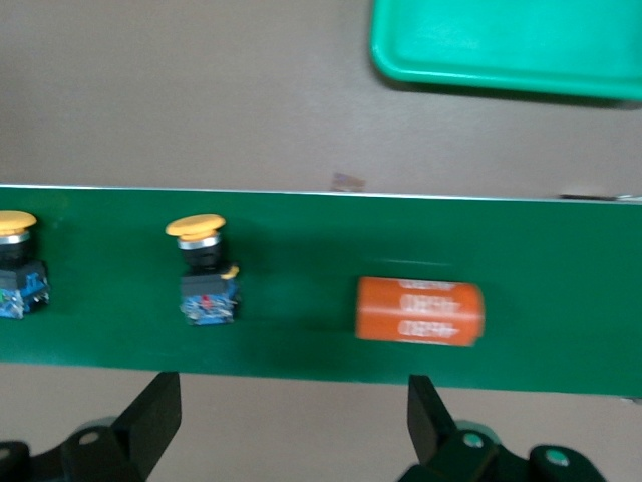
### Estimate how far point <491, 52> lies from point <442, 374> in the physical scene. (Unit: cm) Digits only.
26.7

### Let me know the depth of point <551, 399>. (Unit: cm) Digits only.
37.4

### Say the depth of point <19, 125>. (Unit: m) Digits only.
0.359

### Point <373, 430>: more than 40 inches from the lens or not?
No.

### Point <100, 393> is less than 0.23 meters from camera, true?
No.

